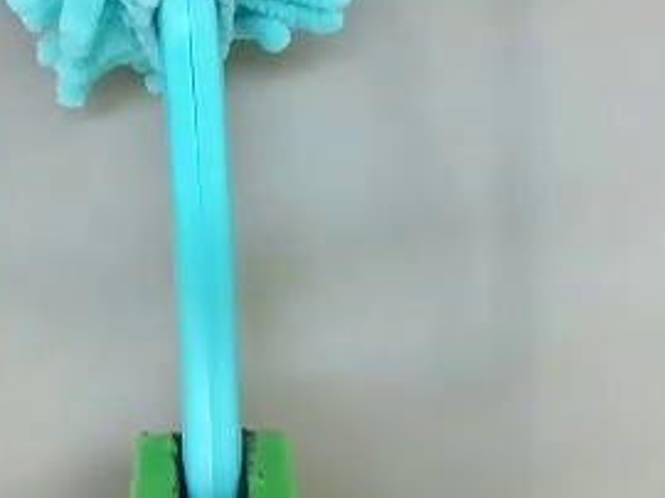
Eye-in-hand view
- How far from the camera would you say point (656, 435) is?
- 22.9 cm
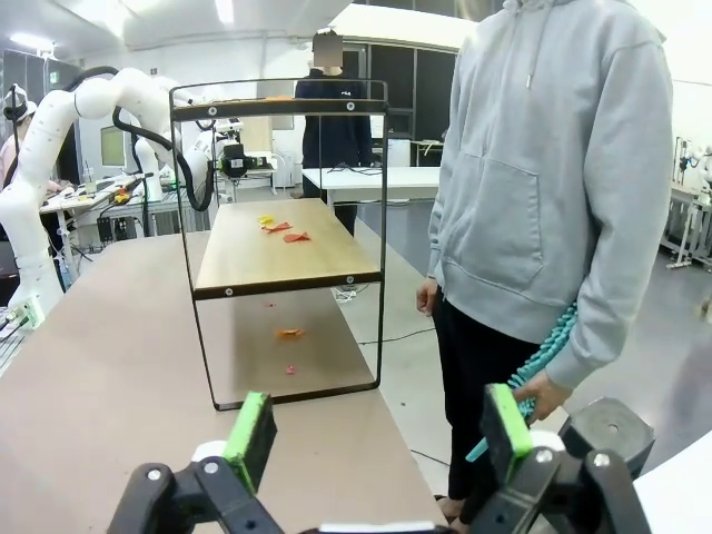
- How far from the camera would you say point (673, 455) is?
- 117.0 cm
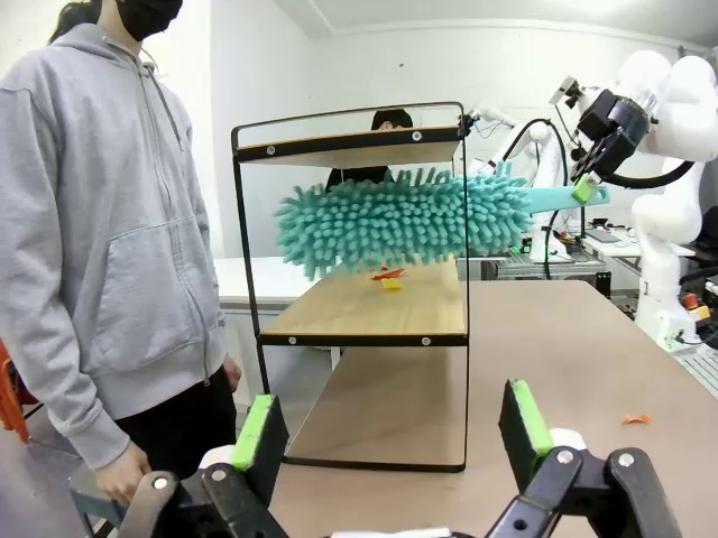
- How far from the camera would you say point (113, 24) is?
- 46.3 cm
